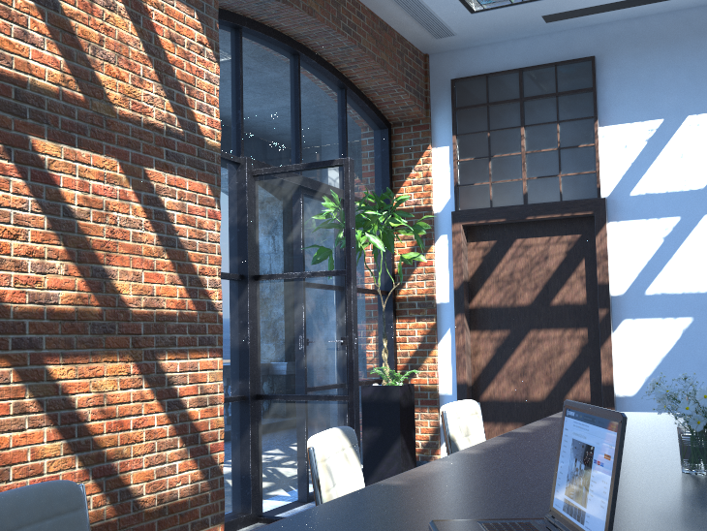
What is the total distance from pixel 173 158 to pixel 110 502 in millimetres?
1800

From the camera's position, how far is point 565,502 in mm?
1816

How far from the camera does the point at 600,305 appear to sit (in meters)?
7.49

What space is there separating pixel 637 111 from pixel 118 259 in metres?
5.15

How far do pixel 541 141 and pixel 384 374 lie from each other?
2723mm

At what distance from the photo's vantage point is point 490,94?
8.09 m

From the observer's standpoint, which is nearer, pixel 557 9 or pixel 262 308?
pixel 262 308

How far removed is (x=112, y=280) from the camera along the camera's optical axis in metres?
4.08

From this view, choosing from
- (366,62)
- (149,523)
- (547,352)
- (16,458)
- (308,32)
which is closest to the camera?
(16,458)

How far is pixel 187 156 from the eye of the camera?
15.4 ft

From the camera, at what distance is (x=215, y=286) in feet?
15.9

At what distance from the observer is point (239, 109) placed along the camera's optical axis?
6.06 m

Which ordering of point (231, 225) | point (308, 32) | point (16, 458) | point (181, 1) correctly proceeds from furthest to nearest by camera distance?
point (308, 32), point (231, 225), point (181, 1), point (16, 458)

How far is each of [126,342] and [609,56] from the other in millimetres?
5379

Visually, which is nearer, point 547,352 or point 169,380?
point 169,380

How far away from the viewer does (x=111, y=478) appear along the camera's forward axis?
3.99m

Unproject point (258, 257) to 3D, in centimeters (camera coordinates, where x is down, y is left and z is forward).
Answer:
(-6, 67, 604)

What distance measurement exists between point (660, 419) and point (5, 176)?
331 cm

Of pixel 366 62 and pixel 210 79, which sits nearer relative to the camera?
pixel 210 79

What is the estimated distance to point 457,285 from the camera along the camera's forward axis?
26.4 ft

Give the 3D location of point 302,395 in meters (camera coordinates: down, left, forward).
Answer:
(0.88, 0.35, 5.79)

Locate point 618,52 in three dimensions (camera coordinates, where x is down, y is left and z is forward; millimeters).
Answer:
(-1869, -2328, 7674)

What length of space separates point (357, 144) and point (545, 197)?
177 cm
